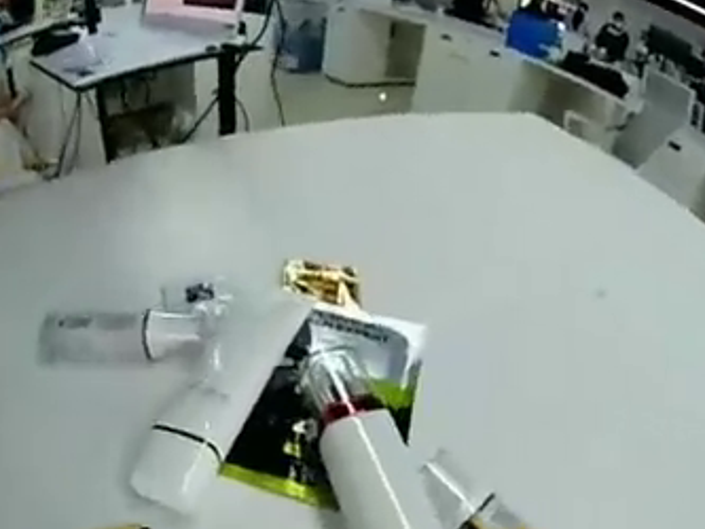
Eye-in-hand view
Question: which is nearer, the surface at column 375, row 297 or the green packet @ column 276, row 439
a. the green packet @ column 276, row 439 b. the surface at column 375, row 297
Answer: a

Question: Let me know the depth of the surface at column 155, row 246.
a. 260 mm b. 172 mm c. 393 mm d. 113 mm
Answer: c

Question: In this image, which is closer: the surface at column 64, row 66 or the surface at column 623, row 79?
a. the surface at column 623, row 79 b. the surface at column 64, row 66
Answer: b

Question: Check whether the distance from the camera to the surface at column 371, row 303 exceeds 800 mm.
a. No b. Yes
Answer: a

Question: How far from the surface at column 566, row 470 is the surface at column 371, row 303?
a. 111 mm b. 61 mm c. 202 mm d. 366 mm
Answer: c

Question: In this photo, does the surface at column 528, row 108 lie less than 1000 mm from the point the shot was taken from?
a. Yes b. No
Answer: b

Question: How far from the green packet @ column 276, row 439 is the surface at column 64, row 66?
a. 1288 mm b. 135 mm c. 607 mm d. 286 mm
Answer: c

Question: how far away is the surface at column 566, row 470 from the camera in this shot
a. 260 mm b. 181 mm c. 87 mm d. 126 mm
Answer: a

